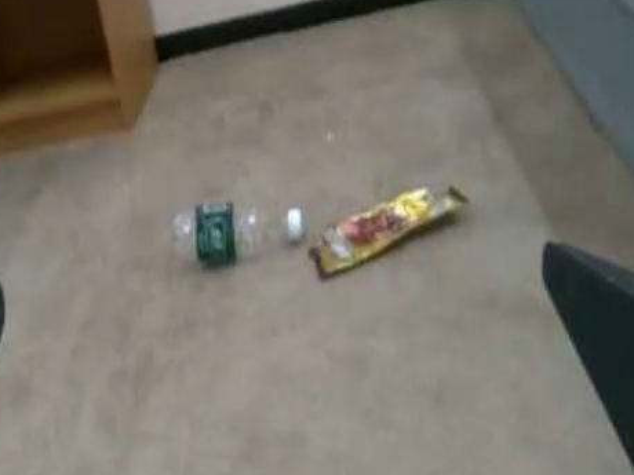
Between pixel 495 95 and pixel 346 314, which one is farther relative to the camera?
pixel 495 95

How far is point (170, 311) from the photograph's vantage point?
88.9 cm

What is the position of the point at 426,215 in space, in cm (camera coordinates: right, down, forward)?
(14.0, -2.2, 92.6)

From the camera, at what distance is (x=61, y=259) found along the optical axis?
3.382 ft

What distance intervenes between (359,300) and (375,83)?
545mm

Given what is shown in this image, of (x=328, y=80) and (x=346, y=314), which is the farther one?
(x=328, y=80)

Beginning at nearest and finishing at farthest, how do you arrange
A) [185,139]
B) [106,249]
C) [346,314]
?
[346,314] < [106,249] < [185,139]

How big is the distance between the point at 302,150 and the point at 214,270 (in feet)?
0.955

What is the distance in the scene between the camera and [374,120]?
120.9 centimetres

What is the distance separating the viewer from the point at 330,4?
5.273ft

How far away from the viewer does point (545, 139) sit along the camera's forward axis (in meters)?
1.062

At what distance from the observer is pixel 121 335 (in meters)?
0.868

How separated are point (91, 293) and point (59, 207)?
0.268 metres

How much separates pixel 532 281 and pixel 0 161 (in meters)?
1.070

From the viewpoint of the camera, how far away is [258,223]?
95.8 cm

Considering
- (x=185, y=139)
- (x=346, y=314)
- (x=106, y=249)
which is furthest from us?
(x=185, y=139)

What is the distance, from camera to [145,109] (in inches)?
56.25

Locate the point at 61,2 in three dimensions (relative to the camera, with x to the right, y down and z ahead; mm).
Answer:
(-615, -426, 1557)

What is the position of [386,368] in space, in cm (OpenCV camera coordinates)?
(7.2, 10.6, 75.6)

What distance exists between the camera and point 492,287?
2.728 ft

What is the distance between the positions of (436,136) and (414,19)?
1.570ft

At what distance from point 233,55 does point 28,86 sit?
1.565 feet
